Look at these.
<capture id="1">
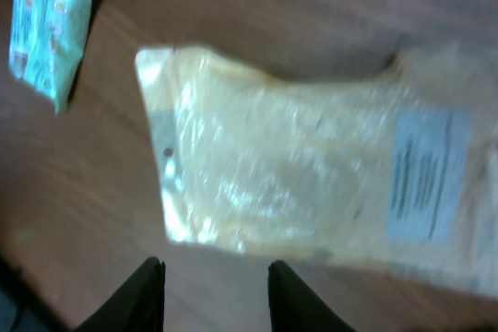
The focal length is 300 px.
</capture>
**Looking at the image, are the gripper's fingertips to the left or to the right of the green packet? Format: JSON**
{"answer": "right"}

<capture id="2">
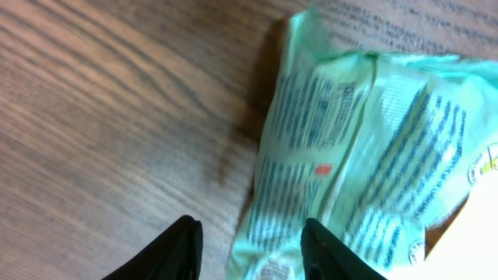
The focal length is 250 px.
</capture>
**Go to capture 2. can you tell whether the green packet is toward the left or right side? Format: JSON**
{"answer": "right"}

